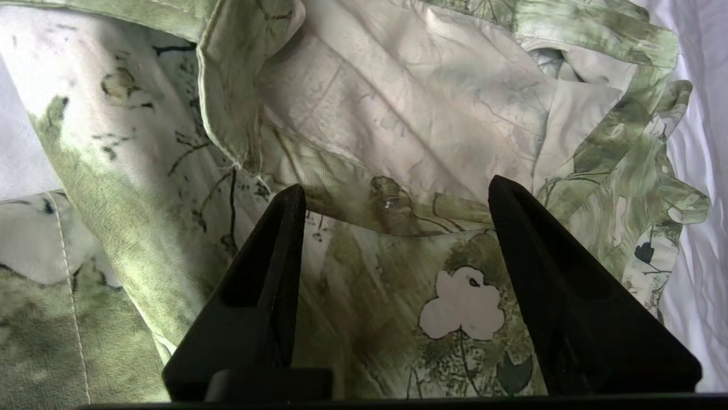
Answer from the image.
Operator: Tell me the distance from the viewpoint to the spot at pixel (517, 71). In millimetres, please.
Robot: 249mm
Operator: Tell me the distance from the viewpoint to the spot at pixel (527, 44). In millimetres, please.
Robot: 268mm
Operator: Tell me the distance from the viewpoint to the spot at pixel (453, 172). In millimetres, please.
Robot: 210mm
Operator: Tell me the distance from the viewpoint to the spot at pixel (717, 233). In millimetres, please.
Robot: 522mm
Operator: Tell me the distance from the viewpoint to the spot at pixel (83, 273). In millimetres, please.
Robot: 119mm
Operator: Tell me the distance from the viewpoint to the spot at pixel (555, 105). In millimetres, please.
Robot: 256mm
